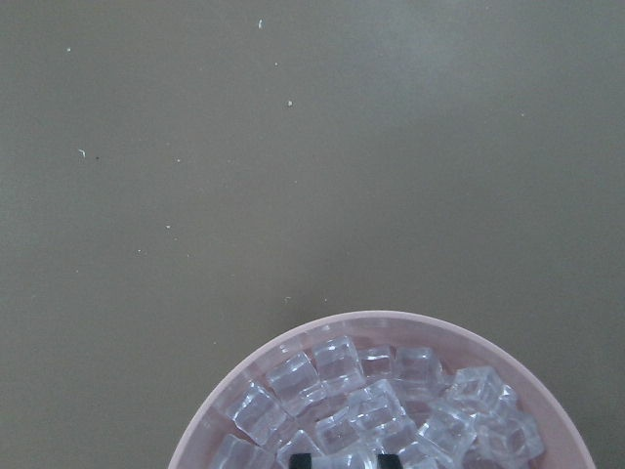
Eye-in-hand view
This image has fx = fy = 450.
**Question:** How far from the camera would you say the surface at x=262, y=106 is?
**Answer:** Roughly 33.5 cm.

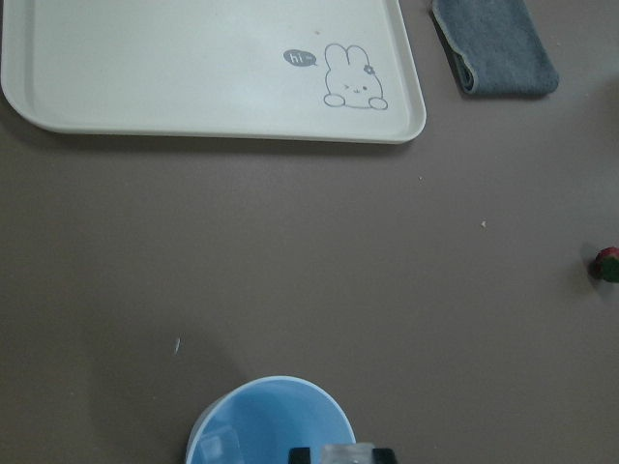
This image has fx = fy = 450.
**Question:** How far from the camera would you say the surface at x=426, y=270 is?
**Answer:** Roughly 34.7 cm.

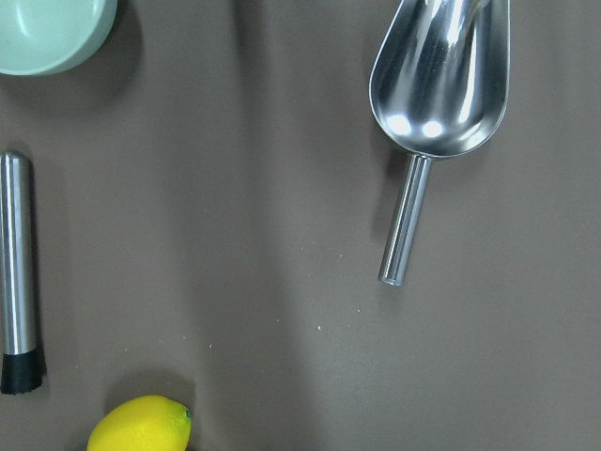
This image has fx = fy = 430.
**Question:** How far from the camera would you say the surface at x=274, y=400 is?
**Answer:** Roughly 39.0 cm.

